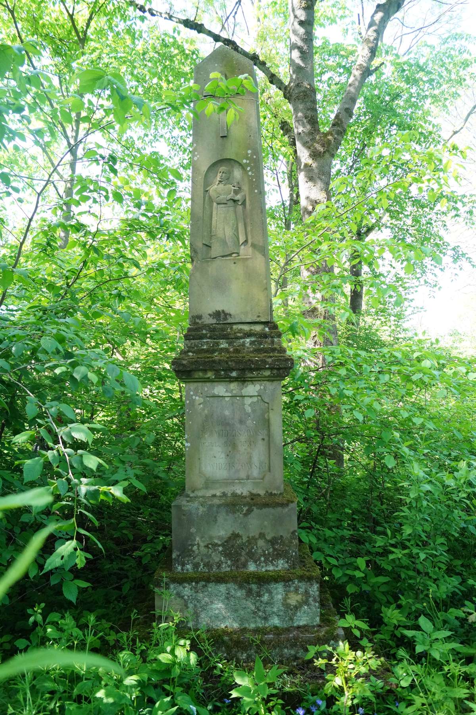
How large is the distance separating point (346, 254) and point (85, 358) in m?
3.20

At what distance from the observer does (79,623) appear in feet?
9.20

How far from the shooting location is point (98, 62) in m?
7.31

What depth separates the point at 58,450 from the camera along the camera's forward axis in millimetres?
2453

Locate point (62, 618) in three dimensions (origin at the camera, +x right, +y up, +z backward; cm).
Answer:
(-109, -162, -288)

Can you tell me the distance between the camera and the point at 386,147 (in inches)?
177

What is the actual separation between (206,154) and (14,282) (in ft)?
6.92

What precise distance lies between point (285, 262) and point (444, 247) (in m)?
8.69

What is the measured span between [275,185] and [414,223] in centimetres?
419

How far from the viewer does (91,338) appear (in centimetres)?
404

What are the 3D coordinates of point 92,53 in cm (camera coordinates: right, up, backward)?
(-221, 460, -705)

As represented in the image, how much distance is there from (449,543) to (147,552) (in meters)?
2.43

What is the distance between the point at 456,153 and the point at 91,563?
192 inches

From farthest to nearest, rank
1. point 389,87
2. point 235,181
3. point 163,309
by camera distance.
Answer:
1. point 389,87
2. point 163,309
3. point 235,181

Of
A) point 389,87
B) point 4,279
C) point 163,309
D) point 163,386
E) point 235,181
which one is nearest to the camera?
point 4,279

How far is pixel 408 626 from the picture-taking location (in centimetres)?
302

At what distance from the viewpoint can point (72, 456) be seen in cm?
202

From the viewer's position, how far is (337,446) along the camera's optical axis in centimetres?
446

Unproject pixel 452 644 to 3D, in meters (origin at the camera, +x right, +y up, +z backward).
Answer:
(1.10, -1.48, -2.39)

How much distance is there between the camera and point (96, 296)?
12.7 feet

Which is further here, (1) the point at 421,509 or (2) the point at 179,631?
(1) the point at 421,509

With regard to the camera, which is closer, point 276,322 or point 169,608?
point 169,608

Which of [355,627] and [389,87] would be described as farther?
[389,87]
